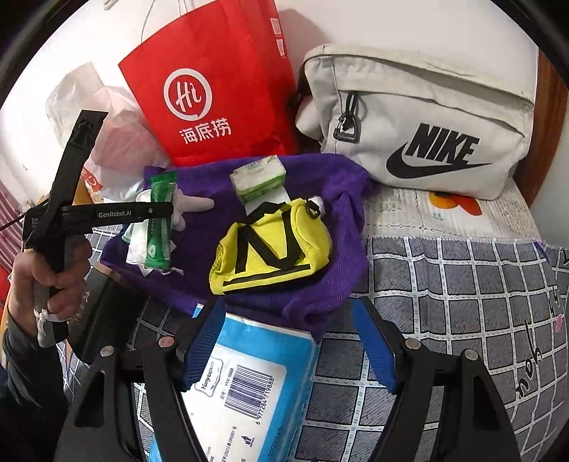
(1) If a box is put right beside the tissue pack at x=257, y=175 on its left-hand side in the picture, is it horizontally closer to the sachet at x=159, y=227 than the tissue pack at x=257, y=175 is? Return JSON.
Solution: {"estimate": "yes"}
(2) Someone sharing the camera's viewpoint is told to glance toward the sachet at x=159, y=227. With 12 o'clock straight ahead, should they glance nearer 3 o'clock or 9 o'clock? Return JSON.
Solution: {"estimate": "9 o'clock"}
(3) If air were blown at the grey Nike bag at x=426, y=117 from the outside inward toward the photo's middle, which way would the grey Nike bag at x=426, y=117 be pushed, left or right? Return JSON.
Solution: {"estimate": "left"}
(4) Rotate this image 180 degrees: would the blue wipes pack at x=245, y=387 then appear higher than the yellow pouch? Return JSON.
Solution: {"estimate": "yes"}
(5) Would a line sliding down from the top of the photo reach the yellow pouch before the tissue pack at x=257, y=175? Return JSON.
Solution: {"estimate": "no"}
